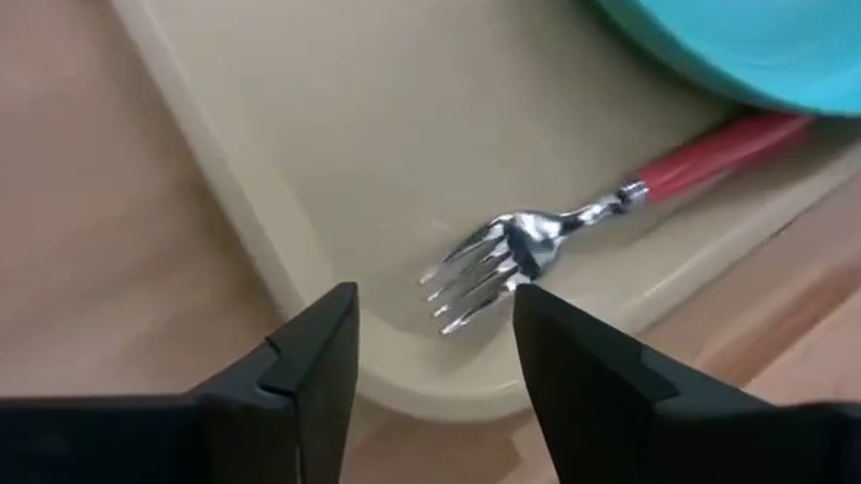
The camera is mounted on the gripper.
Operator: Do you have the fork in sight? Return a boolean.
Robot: true
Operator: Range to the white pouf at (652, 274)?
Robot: no white pouf visible
